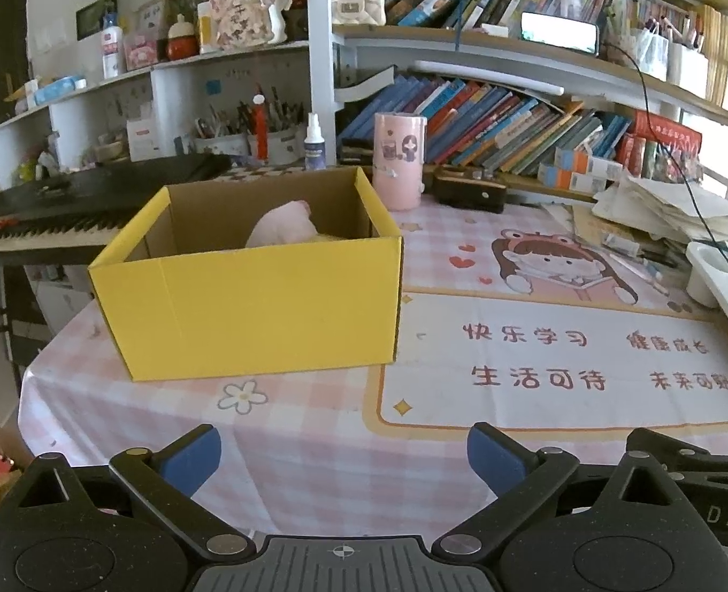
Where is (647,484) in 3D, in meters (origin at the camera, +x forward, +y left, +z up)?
(0.069, -0.068, -0.042)

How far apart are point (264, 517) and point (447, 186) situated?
1.910 feet

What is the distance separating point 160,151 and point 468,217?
2.413ft

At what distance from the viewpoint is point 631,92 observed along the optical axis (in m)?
0.716

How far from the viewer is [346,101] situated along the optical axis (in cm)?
72.2

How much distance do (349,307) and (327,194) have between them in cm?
20.6

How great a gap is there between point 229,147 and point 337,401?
0.804 m

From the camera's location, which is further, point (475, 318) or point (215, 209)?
point (215, 209)

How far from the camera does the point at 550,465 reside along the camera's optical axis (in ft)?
0.271

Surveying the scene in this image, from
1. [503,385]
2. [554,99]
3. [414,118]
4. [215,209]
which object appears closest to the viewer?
[503,385]

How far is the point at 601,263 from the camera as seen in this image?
53.1 centimetres

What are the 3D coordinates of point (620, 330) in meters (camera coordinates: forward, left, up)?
(0.389, -0.294, -0.033)

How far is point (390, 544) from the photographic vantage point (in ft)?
0.189

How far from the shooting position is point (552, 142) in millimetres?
735

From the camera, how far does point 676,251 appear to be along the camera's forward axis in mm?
559

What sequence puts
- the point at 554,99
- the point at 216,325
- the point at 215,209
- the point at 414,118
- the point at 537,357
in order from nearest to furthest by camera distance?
the point at 216,325 < the point at 537,357 < the point at 215,209 < the point at 414,118 < the point at 554,99

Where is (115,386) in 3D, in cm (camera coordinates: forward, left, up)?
(30.3, 22.4, -7.8)

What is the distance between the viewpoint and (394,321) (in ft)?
1.040

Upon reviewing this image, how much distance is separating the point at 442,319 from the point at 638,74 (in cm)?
64.6

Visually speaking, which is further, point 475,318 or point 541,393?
point 475,318

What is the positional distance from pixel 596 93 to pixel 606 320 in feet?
2.186

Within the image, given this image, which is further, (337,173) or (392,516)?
(337,173)

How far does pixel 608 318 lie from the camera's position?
0.408 meters
